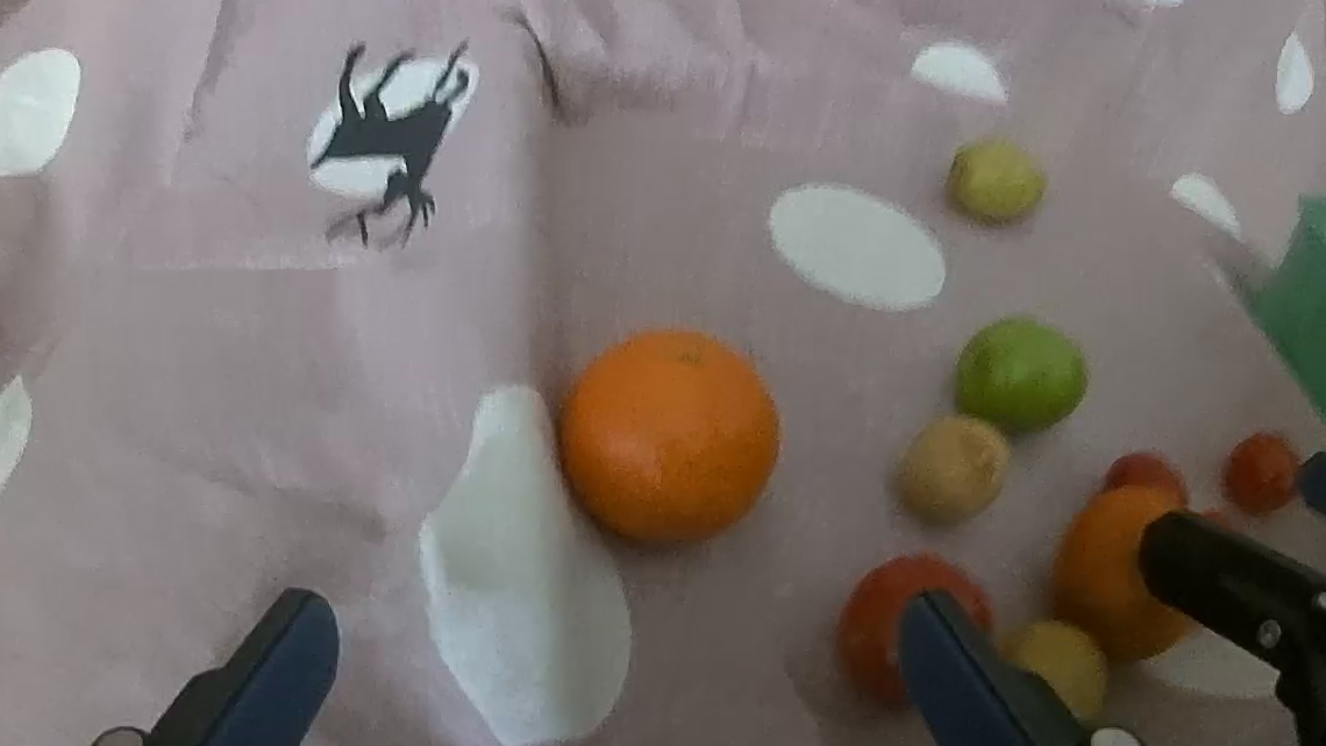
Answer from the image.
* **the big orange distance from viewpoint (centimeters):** 13.5
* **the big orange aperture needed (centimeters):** 4.5
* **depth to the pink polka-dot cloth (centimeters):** 23.8
